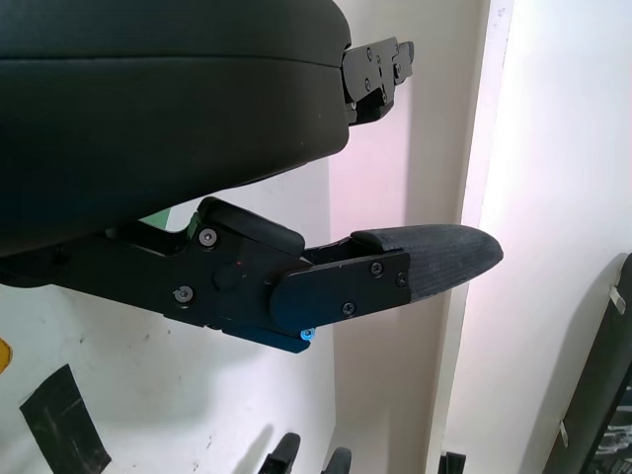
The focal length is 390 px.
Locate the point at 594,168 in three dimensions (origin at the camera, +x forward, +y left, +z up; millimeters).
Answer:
(497, -362, 86)

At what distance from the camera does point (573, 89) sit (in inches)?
18.35

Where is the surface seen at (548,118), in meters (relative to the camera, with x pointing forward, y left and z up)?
(0.484, -0.293, 0.147)

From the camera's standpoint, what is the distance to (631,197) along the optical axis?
1.643ft

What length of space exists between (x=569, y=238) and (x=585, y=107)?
0.18 metres

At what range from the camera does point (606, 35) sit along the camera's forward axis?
17.26 inches

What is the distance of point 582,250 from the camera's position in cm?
54.5

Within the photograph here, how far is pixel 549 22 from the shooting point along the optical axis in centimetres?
44.5

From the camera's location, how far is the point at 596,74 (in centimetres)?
45.5

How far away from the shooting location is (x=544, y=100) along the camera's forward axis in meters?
0.48

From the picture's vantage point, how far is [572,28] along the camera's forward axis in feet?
1.46

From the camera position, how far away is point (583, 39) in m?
0.45

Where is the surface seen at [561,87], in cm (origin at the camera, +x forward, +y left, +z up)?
(46.8, -30.0, 18.0)
